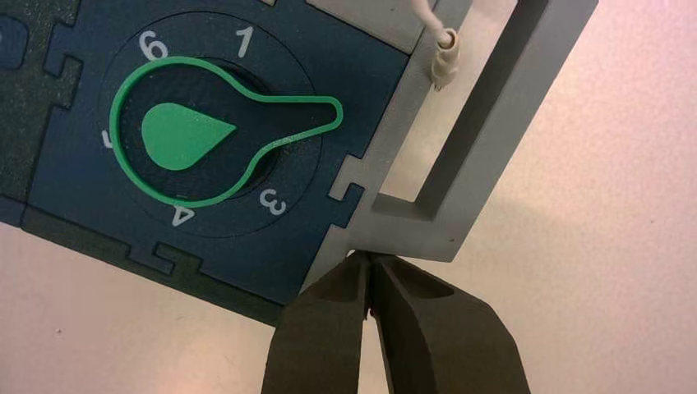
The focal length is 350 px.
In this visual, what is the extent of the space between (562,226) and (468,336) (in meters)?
0.184

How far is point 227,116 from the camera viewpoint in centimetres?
10.9

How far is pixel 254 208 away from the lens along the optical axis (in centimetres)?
12.0

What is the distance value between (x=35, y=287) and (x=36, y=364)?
0.057 meters

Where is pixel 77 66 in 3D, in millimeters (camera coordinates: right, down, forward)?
(-81, -40, 105)

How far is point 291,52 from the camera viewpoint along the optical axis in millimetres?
104

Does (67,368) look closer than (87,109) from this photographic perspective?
No

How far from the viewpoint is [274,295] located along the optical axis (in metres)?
0.130

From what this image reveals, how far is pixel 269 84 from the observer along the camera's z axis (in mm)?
107

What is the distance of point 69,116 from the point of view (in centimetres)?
11.0

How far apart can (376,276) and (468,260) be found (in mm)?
125

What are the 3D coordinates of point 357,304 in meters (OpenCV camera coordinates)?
(0.004, 0.026, 0.085)

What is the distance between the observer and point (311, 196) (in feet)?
0.390

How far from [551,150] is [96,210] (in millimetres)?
229

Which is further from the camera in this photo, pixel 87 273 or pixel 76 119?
pixel 87 273

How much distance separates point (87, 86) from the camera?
0.351 ft

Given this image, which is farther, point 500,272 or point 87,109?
point 500,272

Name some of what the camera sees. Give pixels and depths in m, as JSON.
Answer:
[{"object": "bright green knob", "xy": [205, 132], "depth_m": 0.109}]
